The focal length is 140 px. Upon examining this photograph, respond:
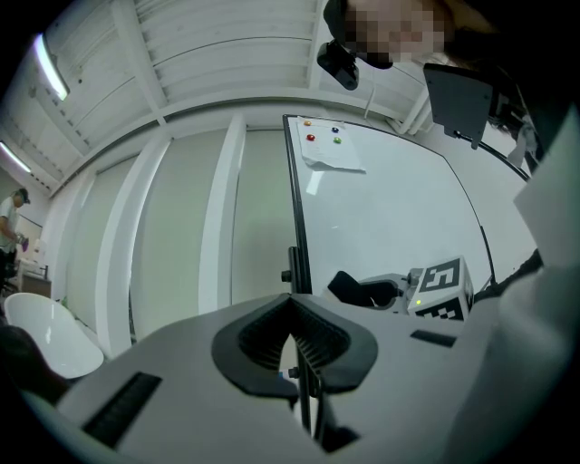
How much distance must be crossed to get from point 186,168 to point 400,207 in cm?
149.3

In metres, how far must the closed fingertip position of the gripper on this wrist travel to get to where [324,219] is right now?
0.238

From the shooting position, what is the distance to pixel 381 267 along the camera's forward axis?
0.287 m

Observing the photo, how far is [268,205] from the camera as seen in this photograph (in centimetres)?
89.7

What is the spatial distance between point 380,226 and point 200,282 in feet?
2.326

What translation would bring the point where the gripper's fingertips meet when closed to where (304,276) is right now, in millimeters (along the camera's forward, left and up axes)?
(158, -24, -42)

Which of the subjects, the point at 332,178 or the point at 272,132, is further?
the point at 272,132

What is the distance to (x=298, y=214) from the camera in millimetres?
321

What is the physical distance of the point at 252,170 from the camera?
1.008 metres

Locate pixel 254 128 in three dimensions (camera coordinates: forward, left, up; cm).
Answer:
(125.4, 37.6, 109.9)

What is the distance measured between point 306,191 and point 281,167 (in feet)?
2.665

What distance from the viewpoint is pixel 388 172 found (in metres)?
0.412

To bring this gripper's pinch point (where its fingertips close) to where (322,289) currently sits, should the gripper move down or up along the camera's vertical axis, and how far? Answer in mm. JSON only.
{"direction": "down", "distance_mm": 69}

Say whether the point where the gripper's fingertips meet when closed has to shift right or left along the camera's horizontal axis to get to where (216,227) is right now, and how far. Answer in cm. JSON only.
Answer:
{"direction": "left", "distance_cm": 36.4}

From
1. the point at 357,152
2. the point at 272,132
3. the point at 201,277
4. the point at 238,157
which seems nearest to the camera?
the point at 357,152

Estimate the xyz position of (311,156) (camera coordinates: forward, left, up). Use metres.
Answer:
(0.395, -0.069, 0.231)

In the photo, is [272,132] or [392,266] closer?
[392,266]

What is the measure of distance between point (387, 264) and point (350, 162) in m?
0.329

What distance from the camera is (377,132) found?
20.78 inches

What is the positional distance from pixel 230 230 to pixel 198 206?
37.5 cm

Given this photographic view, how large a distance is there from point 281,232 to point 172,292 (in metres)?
0.782

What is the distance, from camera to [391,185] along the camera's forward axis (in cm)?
38.8

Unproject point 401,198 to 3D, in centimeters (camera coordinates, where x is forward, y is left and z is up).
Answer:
(37.1, -37.2, 10.2)

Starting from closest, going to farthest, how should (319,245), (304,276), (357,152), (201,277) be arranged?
1. (304,276)
2. (319,245)
3. (357,152)
4. (201,277)

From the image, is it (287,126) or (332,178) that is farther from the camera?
(287,126)

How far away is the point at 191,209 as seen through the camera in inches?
33.64

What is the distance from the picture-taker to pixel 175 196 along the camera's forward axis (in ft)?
2.928
